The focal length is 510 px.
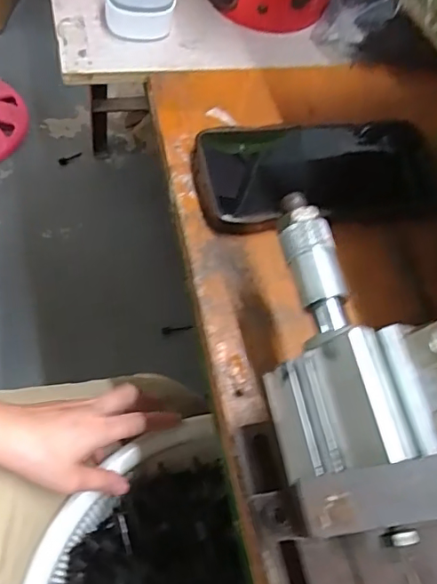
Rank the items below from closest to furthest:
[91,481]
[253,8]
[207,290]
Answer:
1. [207,290]
2. [91,481]
3. [253,8]

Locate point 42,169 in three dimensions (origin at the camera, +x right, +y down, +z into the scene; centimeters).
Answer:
(-42.9, -29.1, 119.6)

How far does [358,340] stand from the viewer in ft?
0.68

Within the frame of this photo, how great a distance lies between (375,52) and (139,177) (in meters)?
0.80

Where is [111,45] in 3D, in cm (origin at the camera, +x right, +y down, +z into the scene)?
(-8.7, -19.3, 40.5)

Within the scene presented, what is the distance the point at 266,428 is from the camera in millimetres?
257

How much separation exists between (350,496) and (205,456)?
312 mm

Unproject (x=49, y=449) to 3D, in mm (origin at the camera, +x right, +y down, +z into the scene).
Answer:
(-124, 114, 353)

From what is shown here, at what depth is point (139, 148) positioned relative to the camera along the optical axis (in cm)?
127.0

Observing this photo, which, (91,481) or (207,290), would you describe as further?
(91,481)

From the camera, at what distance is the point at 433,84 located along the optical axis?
420 mm

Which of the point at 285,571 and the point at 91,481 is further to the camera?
the point at 91,481

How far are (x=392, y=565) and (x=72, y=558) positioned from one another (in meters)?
0.28

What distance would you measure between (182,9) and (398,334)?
1.123 feet

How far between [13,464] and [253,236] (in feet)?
0.75

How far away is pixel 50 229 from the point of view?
112.2cm

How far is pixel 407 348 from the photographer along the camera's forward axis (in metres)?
0.21

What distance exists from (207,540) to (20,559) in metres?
0.14

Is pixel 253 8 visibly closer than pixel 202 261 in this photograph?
No

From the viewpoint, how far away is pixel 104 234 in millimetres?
1119

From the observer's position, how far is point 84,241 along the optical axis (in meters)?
1.12

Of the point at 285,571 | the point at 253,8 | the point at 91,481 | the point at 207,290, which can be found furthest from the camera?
the point at 253,8

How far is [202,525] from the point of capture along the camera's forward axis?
16.10 inches
